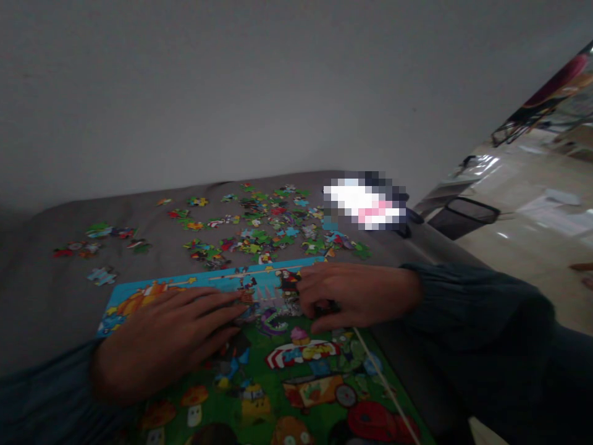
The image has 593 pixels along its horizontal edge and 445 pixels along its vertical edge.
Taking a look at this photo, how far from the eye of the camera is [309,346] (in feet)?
0.714

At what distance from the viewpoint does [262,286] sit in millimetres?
265

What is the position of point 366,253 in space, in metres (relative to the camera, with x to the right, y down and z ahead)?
(0.109, 0.067, 0.338)

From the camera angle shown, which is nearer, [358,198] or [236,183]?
[236,183]

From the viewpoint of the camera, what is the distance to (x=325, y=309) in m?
0.254

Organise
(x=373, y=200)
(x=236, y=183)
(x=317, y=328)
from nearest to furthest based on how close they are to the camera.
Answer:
(x=317, y=328) < (x=236, y=183) < (x=373, y=200)

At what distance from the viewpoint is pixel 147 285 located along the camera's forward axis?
0.238 m

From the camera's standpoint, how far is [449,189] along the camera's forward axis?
4.214 feet

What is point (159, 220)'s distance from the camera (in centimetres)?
32.0

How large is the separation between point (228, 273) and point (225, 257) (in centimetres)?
3.5

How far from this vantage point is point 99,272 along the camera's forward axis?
0.240m

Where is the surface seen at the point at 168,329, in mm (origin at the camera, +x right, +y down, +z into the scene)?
(-106, 118, 149)

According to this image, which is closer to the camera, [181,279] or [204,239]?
[181,279]

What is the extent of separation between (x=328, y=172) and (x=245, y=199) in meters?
0.241

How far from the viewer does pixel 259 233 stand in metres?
0.336

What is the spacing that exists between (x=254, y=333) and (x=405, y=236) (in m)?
0.316

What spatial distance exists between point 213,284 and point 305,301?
12.8cm

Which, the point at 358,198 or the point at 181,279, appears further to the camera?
the point at 358,198

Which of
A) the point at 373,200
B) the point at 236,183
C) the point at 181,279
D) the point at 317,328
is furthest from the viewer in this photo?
the point at 373,200

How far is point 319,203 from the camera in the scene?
0.419 meters

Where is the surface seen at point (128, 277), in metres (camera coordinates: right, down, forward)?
(-0.234, 0.102, 0.243)

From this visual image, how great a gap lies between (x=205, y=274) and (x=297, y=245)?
15.2 cm

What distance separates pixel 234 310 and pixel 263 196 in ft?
0.955
